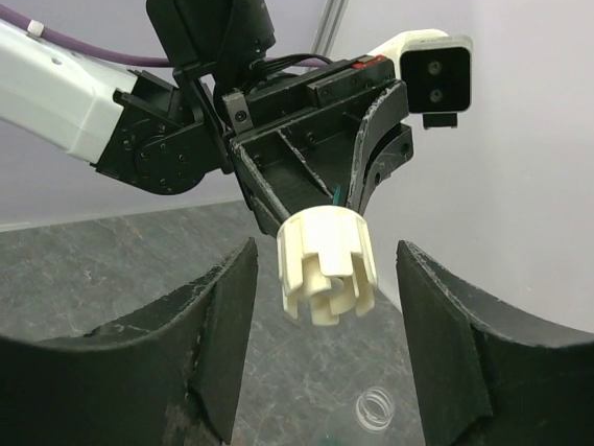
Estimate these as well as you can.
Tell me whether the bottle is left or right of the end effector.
right
